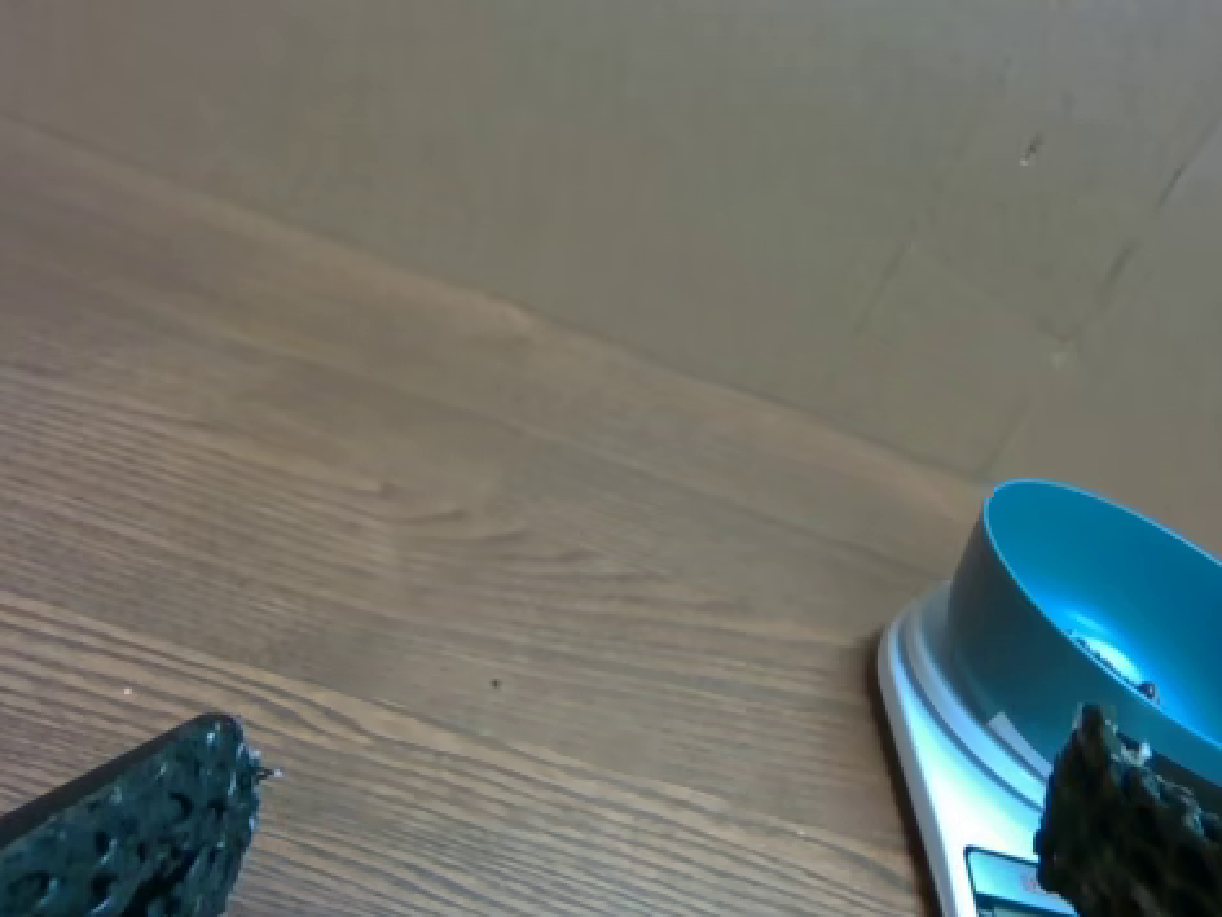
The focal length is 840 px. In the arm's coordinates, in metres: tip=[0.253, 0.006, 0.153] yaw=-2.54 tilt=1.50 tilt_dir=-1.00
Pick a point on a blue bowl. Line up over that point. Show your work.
Blue bowl: pixel (1104, 617)
Going straight down, the gripper lands: below the image
Offset right in the image ≈ 0.277 m
Offset up in the image ≈ 0.257 m
Image right, in the arm's axes = (cos(yaw), sin(yaw)) = (cos(-2.54), sin(-2.54)) = (-0.824, -0.566)
Image up, in the arm's axes = (-sin(yaw), cos(yaw)) = (0.566, -0.824)
Move = offset right × image right + offset up × image up = 0.277 × (-0.824, -0.566) + 0.257 × (0.566, -0.824) = (-0.083, -0.369) m
New position = tip + move = (0.253, 0.006) + (-0.083, -0.369) = (0.170, -0.363) m
Distance to move = √((-0.083)² + (-0.369)²) = 0.378 m
Lined up before the move (within 0.02 m)? 0.378 ≥ 0.02, so no
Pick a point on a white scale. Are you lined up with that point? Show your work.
White scale: pixel (977, 775)
Going straight down, the gripper lands: below the image
Offset right in the image ≈ 0.189 m
Offset up in the image ≈ 0.160 m
Image right, in the arm's axes = (cos(yaw), sin(yaw)) = (cos(-2.54), sin(-2.54)) = (-0.824, -0.566)
Image up, in the arm's axes = (-sin(yaw), cos(yaw)) = (0.566, -0.824)
Move = offset right × image right + offset up × image up = 0.189 × (-0.824, -0.566) + 0.160 × (0.566, -0.824) = (-0.065, -0.239) m
New position = tip + move = (0.253, 0.006) + (-0.065, -0.239) = (0.188, -0.233) m
Distance to move = √((-0.065)² + (-0.239)²) = 0.248 m
Lined up (within 0.02 m)? 0.248 ≥ 0.02, so no
